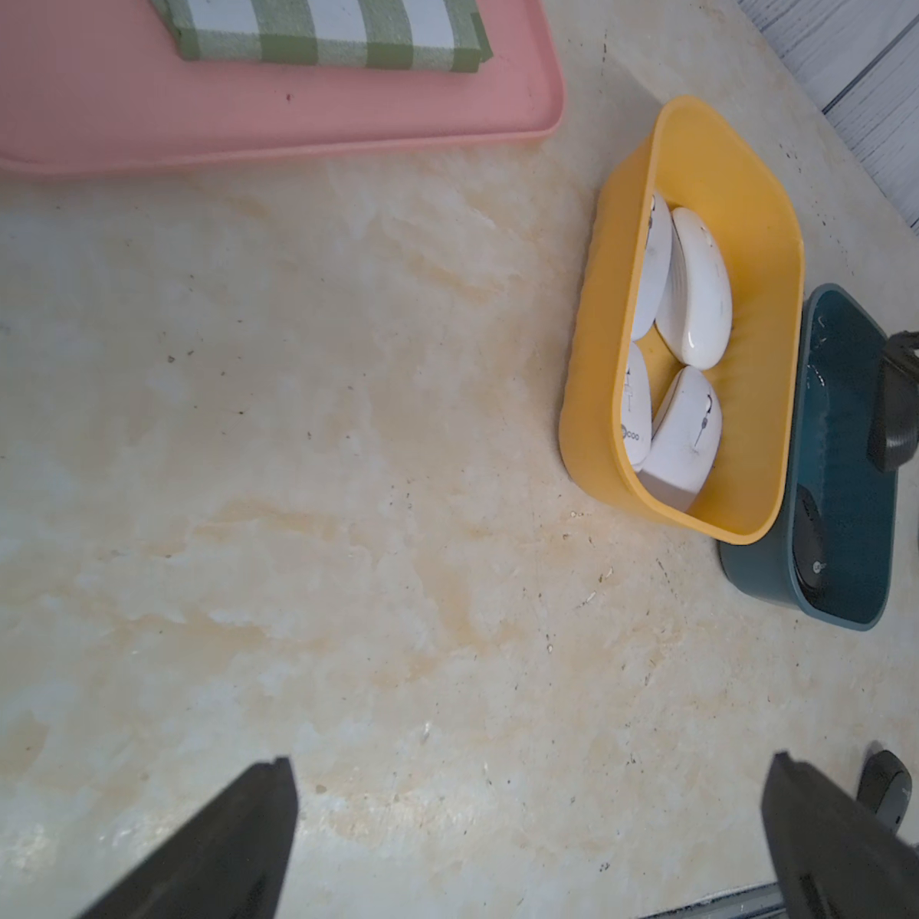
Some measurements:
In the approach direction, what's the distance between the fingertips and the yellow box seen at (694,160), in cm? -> 32.5 cm.
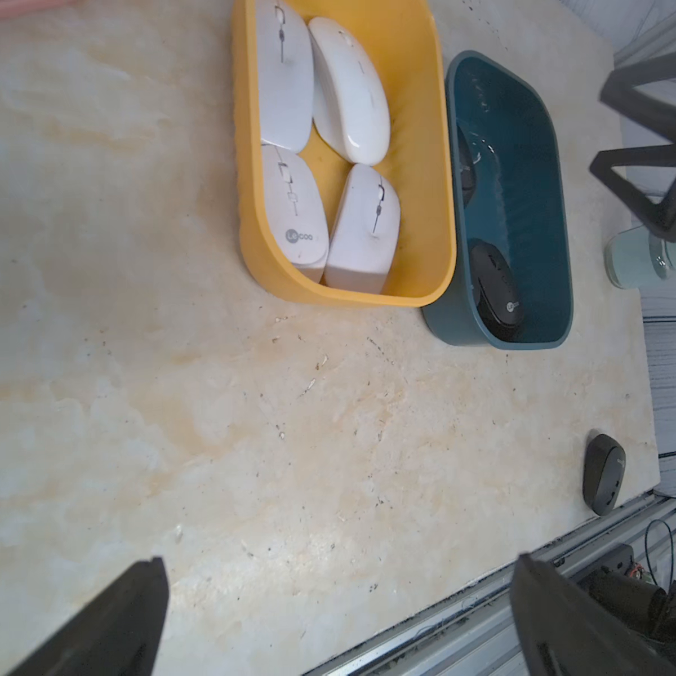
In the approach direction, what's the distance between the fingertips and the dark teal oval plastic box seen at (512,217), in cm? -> 37.0 cm.
